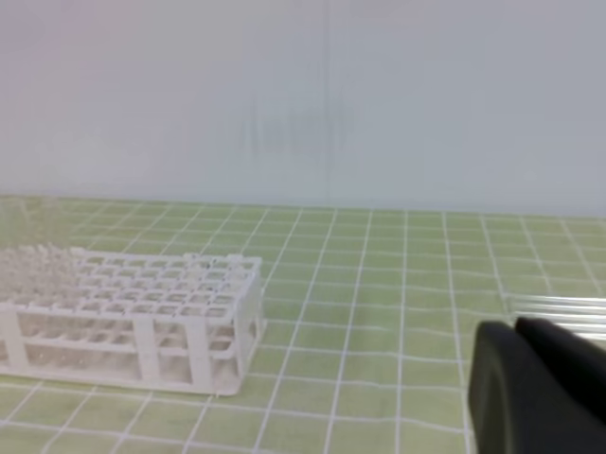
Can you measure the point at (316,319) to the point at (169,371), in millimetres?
154
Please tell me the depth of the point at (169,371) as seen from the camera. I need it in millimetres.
438
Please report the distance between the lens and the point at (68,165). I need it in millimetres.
865
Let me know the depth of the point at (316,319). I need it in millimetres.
536
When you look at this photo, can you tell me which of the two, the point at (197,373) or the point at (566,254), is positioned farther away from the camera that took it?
point at (566,254)
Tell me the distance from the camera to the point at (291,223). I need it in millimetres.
748
